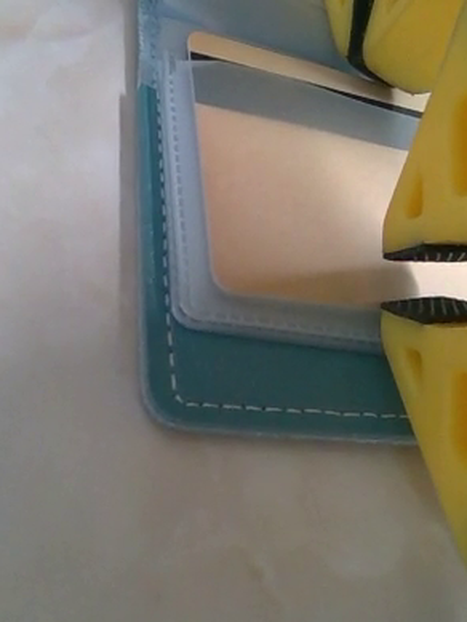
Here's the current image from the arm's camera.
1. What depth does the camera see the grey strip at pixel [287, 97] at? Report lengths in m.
0.113
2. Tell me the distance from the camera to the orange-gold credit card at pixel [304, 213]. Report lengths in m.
0.101
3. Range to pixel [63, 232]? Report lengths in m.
0.085
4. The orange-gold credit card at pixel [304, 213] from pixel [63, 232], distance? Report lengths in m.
0.039
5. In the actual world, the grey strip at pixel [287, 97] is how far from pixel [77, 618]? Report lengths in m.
0.089
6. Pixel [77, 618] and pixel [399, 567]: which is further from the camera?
pixel [399, 567]
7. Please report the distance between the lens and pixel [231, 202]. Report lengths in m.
0.096
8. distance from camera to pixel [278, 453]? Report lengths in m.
0.085
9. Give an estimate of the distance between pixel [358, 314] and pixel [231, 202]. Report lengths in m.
0.026
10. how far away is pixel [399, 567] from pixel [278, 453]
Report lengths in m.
0.021
